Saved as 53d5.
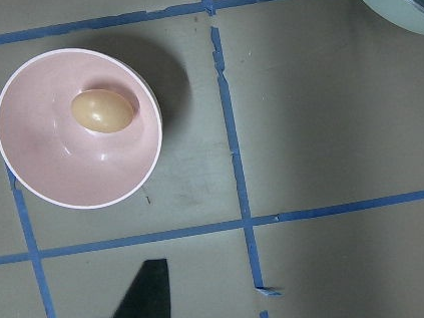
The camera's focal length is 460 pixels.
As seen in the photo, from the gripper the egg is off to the left.
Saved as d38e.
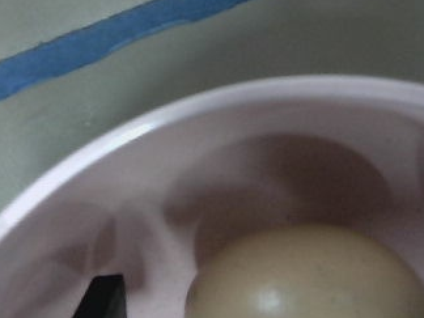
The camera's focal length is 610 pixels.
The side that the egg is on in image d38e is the right.
